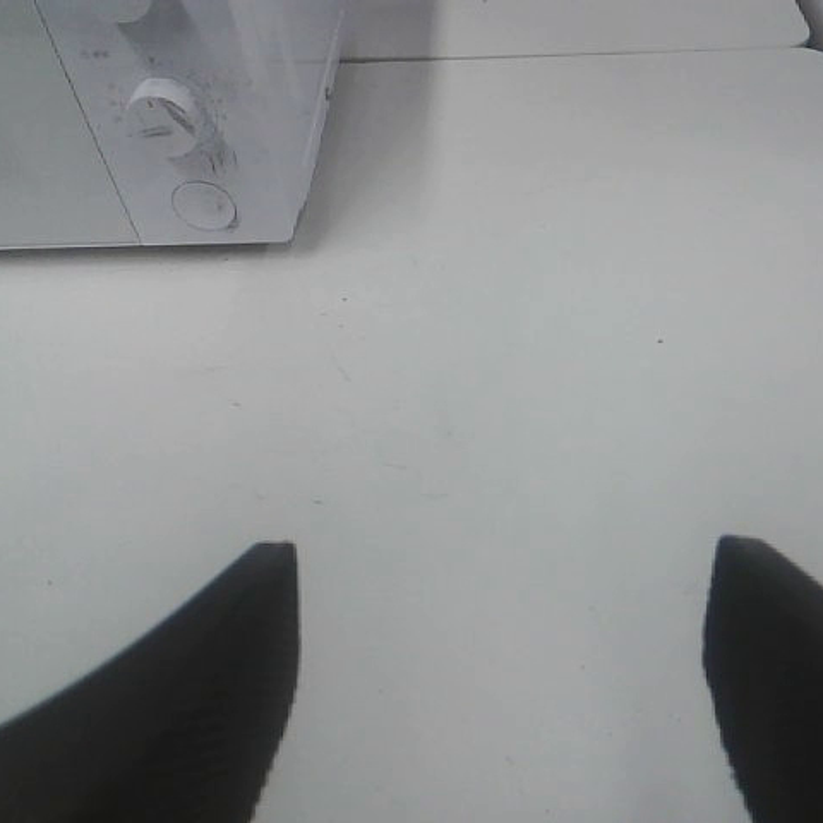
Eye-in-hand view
- If only the left half of the picture were kept, would the round button at pixel (x=203, y=204) be cropped out?
= no
- If you stood opposite the camera facing the lens, which side is the white round plastic knob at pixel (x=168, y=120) on, left or right?
= right
